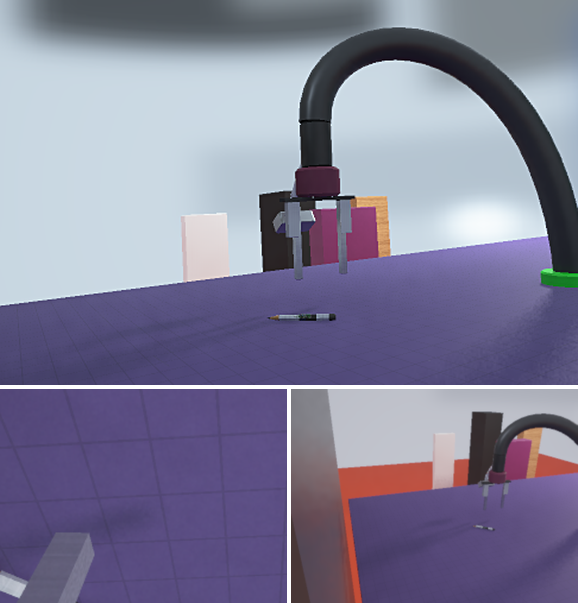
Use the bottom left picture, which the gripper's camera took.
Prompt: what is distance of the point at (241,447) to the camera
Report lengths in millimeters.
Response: About 122 mm.

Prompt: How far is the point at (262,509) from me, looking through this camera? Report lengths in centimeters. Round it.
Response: About 14 cm.

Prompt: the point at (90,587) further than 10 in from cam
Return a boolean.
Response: False

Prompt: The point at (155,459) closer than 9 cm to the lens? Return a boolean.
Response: False

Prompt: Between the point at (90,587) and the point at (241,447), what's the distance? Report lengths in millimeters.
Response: About 112 mm.

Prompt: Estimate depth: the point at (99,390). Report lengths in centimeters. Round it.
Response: About 12 cm.

